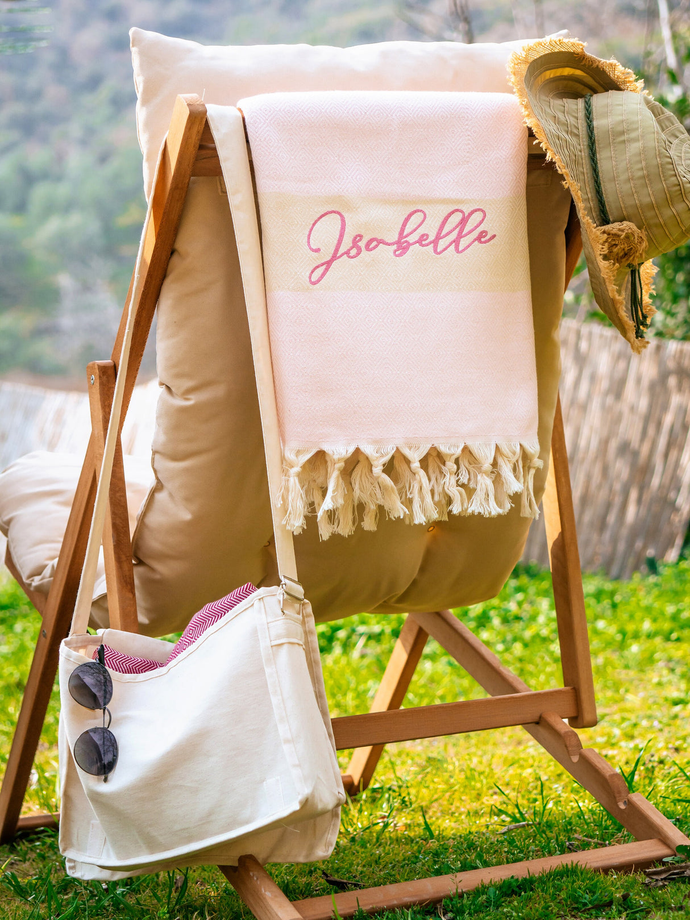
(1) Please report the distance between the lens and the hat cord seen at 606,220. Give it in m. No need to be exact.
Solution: 1.5
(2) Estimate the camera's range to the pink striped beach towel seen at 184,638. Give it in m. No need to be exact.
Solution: 1.4
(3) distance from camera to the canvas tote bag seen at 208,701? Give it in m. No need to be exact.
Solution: 1.3
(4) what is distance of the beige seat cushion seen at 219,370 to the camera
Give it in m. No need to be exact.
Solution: 1.5
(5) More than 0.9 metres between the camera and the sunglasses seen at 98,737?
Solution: Yes
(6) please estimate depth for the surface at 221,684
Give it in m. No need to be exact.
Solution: 1.3
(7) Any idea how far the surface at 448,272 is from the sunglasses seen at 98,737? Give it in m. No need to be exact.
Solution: 0.6
